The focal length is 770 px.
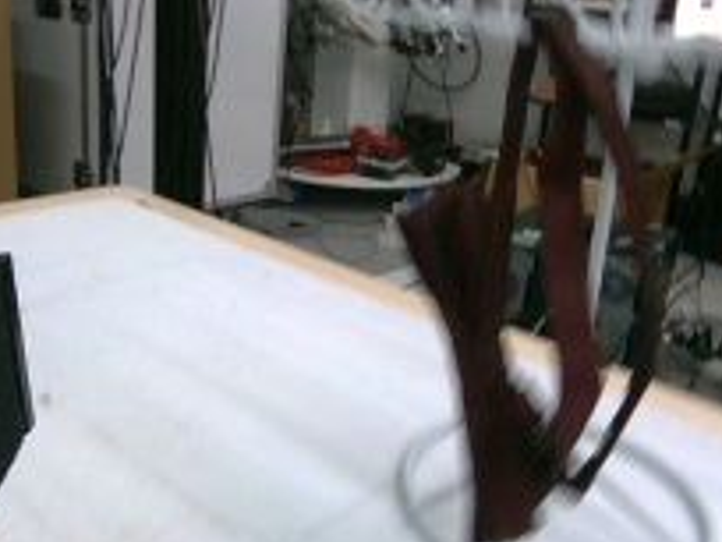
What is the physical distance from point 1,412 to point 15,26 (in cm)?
260.4

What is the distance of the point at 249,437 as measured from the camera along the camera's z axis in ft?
1.239

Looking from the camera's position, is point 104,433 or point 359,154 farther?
point 359,154

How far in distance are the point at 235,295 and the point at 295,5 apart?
2.604 metres

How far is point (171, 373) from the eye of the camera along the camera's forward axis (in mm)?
430

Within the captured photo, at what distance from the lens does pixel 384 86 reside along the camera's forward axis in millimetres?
3358

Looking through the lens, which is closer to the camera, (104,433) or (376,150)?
(104,433)

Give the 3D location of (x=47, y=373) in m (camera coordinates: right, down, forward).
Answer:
(-0.174, 0.057, 0.417)

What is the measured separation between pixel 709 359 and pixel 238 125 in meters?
1.624

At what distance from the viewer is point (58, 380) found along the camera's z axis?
410mm

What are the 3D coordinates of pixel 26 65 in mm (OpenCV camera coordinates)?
(-1064, -653, 2355)

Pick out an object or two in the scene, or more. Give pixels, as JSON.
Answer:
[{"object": "strap", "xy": [522, 359]}]

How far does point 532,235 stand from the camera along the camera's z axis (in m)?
1.727

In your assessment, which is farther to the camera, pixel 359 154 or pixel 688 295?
pixel 359 154

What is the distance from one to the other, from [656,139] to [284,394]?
283.1 centimetres

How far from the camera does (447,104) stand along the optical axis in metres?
3.657

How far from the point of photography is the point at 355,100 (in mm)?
3287

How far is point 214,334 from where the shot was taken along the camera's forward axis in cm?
48.0
